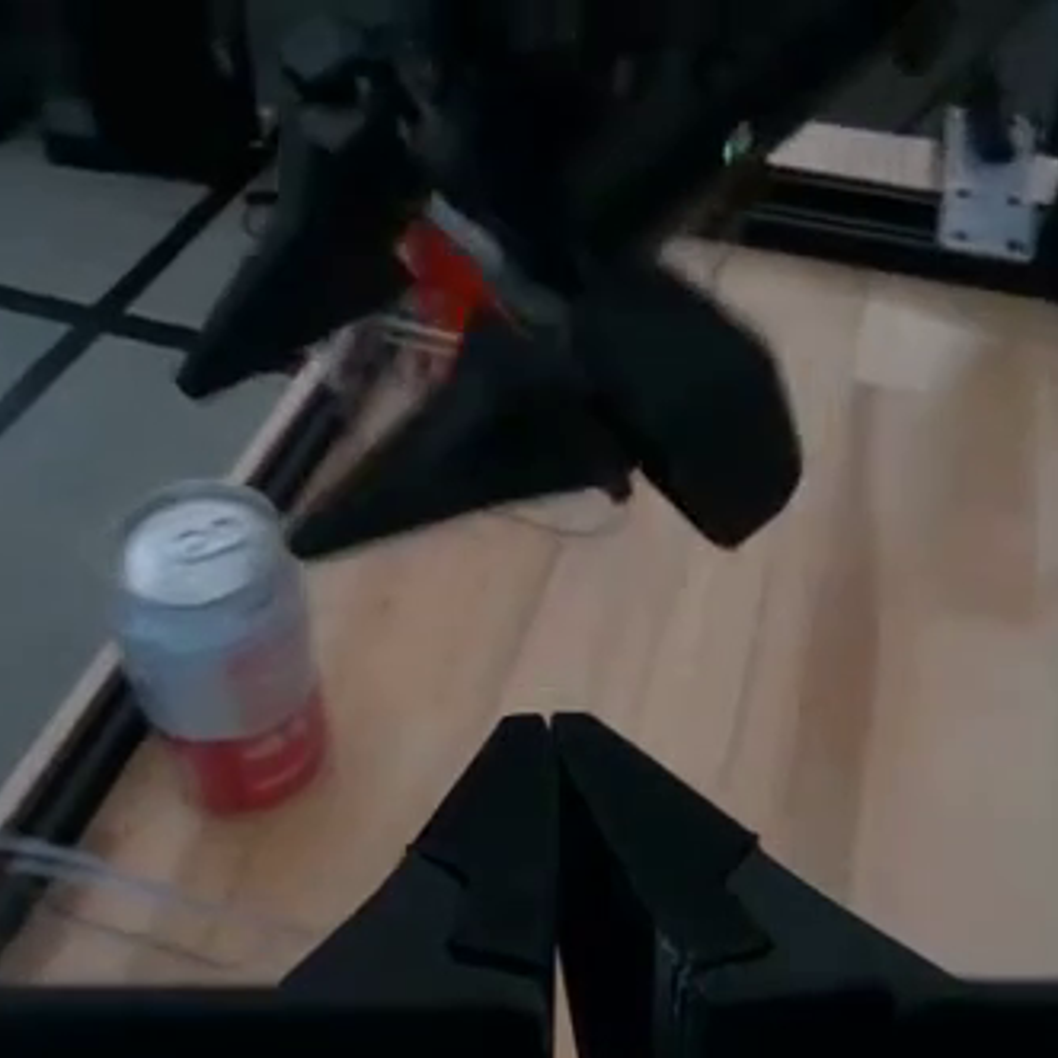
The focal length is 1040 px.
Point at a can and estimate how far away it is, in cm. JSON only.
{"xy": [215, 605], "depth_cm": 31.0}
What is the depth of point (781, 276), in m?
0.63
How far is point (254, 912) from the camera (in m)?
0.37
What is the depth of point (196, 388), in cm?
28.0
